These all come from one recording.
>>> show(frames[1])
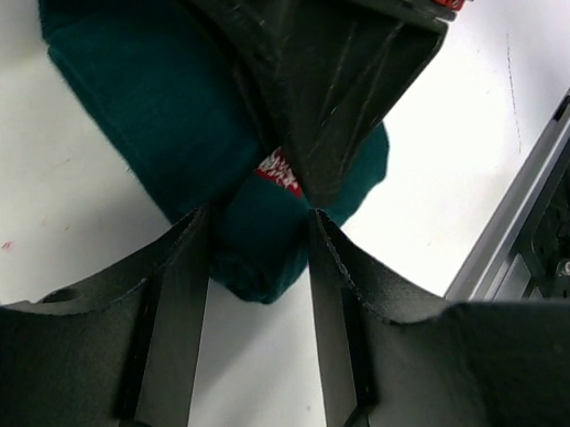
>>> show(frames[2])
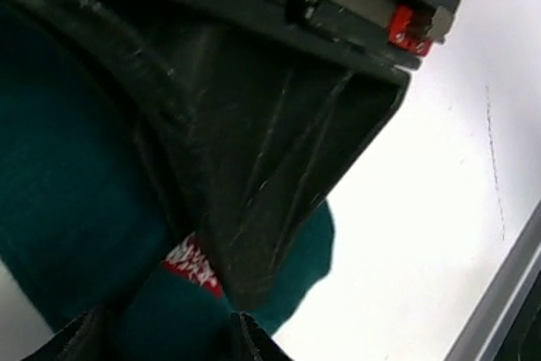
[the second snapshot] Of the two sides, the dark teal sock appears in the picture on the left.
